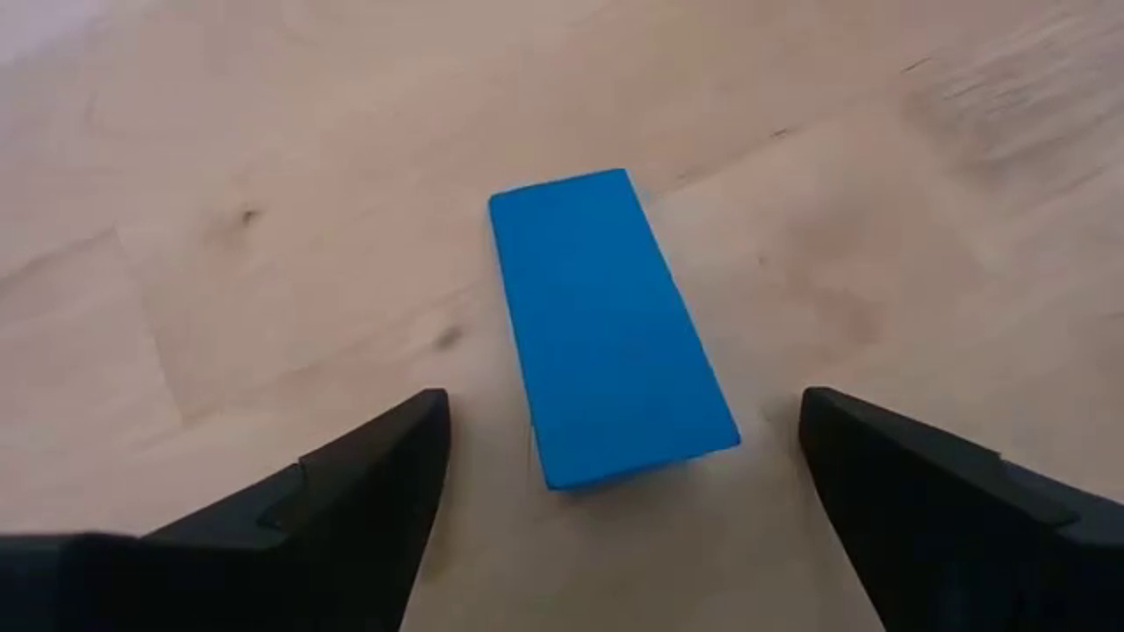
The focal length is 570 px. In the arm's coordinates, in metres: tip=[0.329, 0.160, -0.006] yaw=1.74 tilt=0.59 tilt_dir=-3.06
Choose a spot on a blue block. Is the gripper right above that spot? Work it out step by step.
Blue block: pixel (603, 325)
Where the gripper would land: (619, 421)
Error right in the image ~ -0.005 m
Error up in the image ~ 0.015 m
Image right, in the arm's axes = (cos(yaw), sin(yaw)) = (cos(1.74), sin(1.74)) = (-0.168, 0.986)
Image up, in the arm's axes = (-sin(yaw), cos(yaw)) = (-0.986, -0.168)
Move = error right * image right + error up * image up = -0.005 * (-0.168, 0.986) + 0.015 * (-0.986, -0.168) = (-0.014, -0.007) m
Goal = tip + move = (0.329, 0.160) + (-0.014, -0.007) = (0.315, 0.153) m
Distance to move = sqrt((-0.014)**2 + (-0.007)**2) = 0.016 m
Lined up (within 0.02 m)? 0.016 < 0.02, so yes
